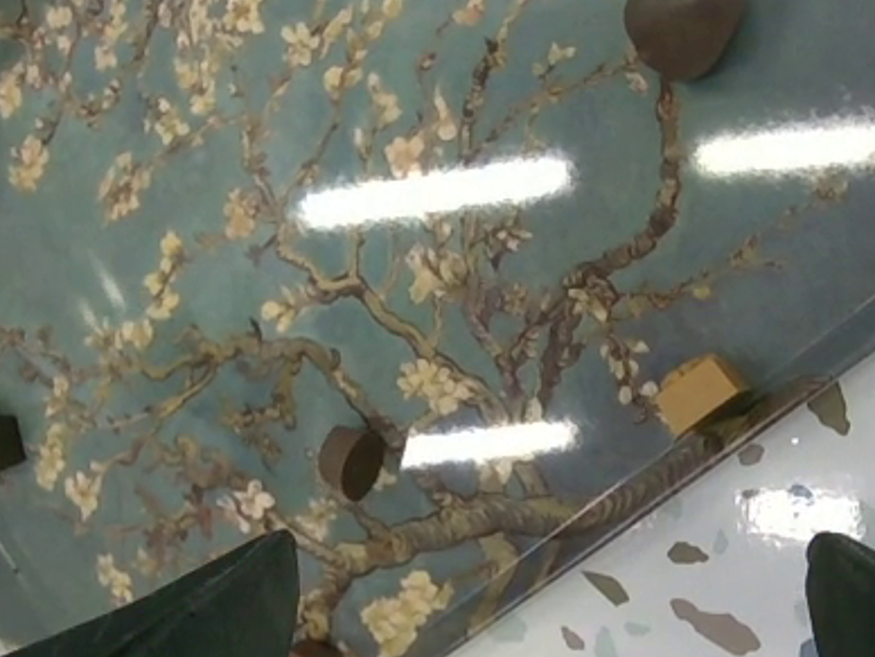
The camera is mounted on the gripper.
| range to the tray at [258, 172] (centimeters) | 31.9 |
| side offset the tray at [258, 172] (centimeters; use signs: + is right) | -10.8 |
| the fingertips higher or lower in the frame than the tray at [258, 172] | lower |
